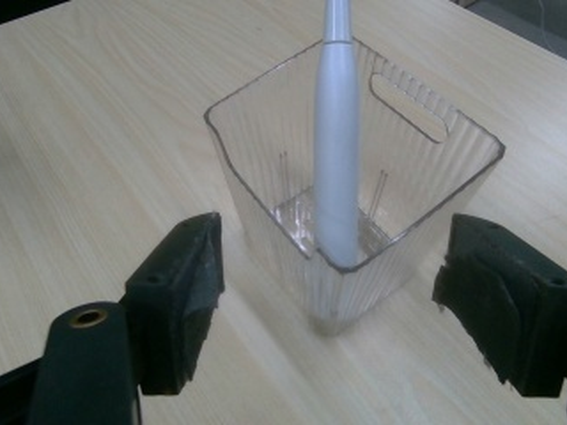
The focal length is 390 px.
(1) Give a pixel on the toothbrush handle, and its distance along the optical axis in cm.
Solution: [337, 160], 19.1 centimetres
